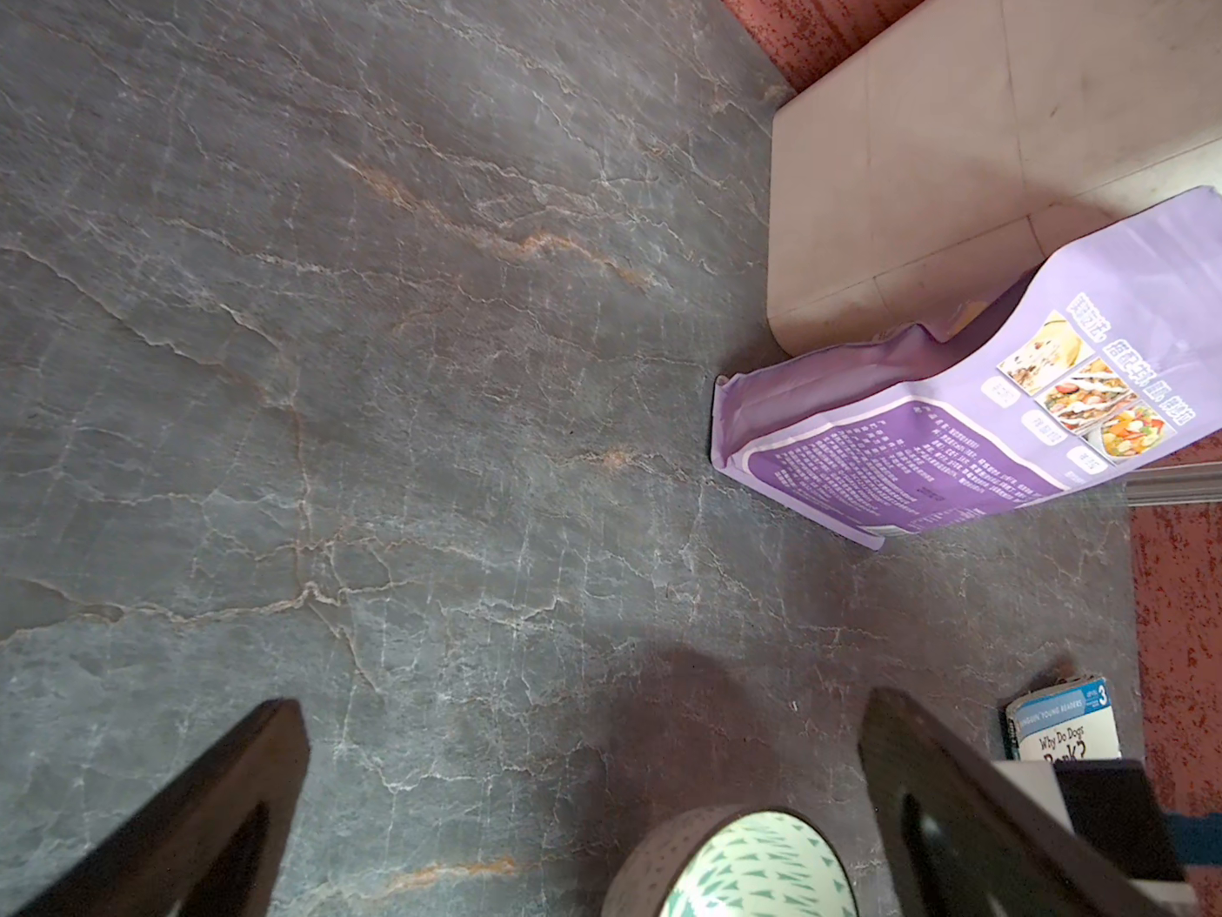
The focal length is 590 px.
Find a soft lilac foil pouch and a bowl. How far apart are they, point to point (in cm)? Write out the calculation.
Soft lilac foil pouch: at (1173, 324), depth ≈ 23.4 cm
Bowl: at (732, 860), depth ≈ 23.4 cm
Gap in the image plane ≈ 26.8 cm
Depth gap = 23.4 − 23.4 = 0.0 cm
Total distance = √(gap in the image plane² + depth gap²) = √(26.8² + 0.0²) = 26.8 cm
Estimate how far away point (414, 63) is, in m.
0.284
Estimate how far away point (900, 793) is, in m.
0.085
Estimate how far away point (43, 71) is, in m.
0.202
